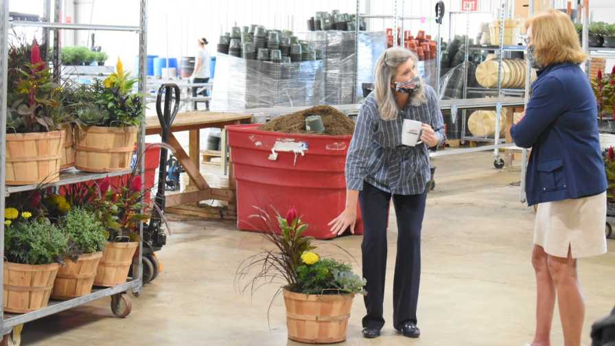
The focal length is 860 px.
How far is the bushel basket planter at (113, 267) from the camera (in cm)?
416.4
